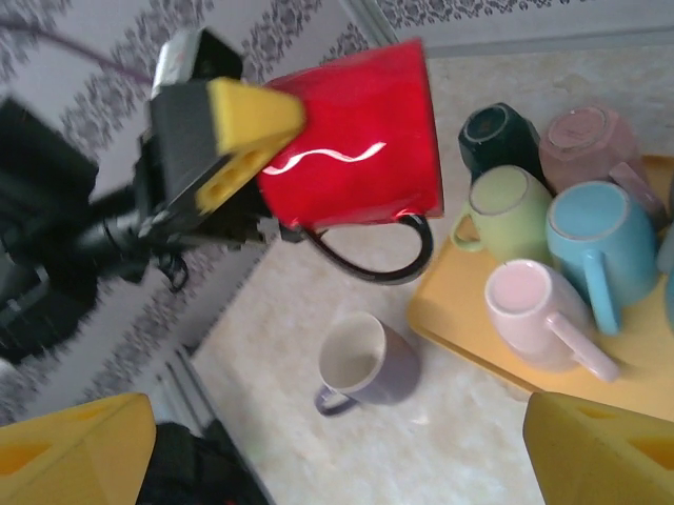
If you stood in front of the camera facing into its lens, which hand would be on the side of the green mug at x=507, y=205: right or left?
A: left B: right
A
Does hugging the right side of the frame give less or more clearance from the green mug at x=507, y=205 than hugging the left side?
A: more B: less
B
